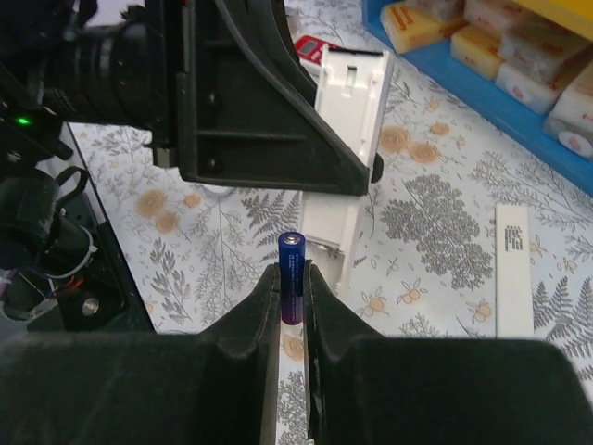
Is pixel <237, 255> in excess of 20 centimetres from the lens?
yes
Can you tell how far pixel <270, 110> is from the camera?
about 16.4 centimetres
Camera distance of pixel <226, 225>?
about 41.4 centimetres
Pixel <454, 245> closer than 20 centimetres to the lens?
no
